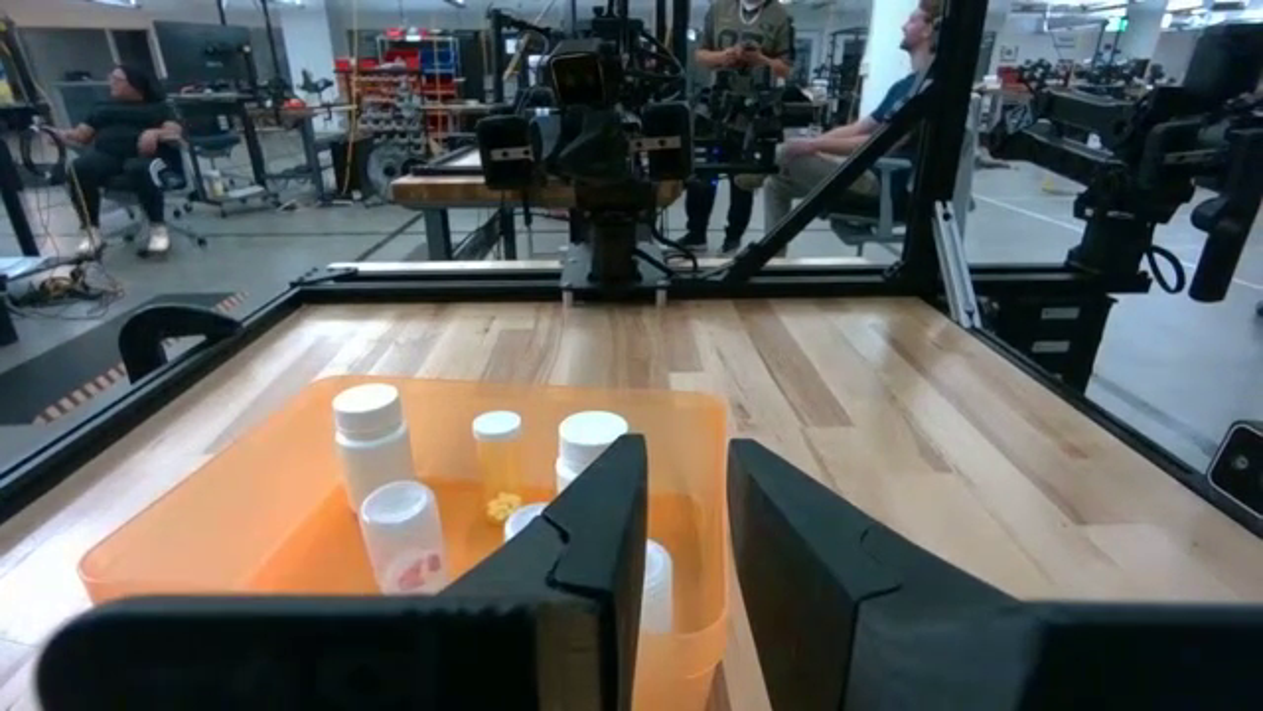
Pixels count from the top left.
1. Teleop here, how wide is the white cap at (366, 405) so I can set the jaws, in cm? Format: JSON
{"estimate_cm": 3.6}
